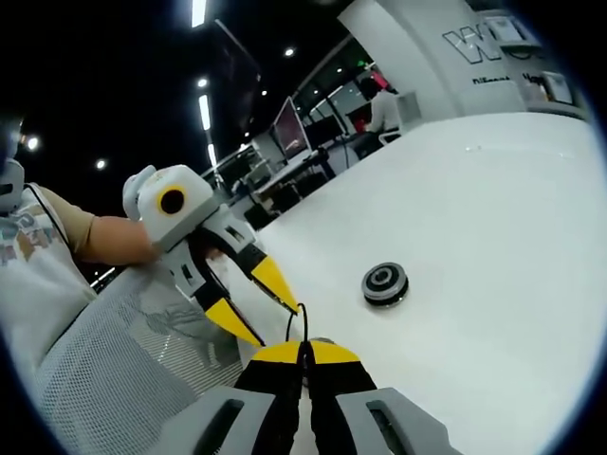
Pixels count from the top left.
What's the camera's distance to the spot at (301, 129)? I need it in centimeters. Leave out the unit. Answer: 63.8
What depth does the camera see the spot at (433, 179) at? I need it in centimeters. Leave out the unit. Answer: 29.5
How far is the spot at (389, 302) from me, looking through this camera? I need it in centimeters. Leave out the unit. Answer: 15.4
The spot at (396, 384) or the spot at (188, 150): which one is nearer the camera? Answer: spot at (396, 384)
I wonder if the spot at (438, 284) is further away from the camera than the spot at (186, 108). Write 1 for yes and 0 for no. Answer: 0
